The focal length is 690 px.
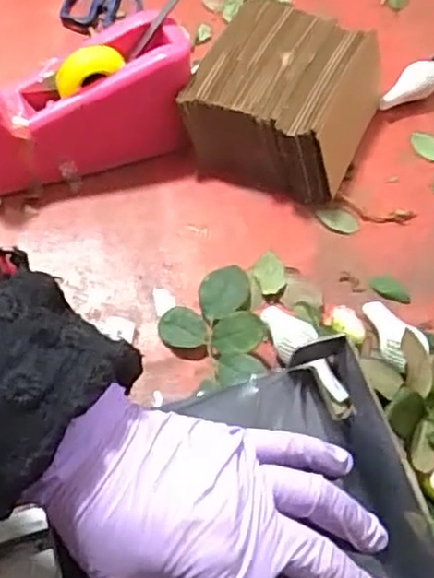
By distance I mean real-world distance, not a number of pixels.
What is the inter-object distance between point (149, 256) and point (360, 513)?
0.31 metres

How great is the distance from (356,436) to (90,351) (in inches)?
5.93

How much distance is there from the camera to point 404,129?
65.4 cm

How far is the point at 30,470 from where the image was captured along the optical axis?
0.877 feet

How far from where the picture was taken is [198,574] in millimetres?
284

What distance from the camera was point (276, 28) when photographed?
23.84 inches

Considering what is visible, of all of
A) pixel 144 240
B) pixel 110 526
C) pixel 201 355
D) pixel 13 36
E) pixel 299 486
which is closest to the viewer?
pixel 110 526

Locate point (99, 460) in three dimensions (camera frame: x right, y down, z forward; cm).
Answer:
(-4.9, 7.1, 28.8)

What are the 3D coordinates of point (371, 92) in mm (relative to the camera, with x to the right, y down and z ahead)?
(145, -184, 636)

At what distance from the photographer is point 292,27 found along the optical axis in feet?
1.99

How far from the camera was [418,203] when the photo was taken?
61.4cm

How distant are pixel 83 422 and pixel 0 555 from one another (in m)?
0.22

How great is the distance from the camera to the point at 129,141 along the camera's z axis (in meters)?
0.60

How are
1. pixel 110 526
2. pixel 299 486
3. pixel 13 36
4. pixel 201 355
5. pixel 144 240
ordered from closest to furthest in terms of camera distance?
1. pixel 110 526
2. pixel 299 486
3. pixel 201 355
4. pixel 144 240
5. pixel 13 36

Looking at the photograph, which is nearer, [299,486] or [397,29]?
[299,486]

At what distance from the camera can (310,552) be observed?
0.30 m

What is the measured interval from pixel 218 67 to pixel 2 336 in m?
0.38

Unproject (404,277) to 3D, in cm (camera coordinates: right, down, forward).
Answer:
(15.8, -1.0, 57.8)

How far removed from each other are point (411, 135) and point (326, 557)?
0.46m

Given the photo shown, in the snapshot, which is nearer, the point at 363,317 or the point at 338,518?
the point at 338,518

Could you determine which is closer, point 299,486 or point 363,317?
point 299,486

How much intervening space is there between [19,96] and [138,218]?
0.14 meters

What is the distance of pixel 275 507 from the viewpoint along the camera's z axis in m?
0.31
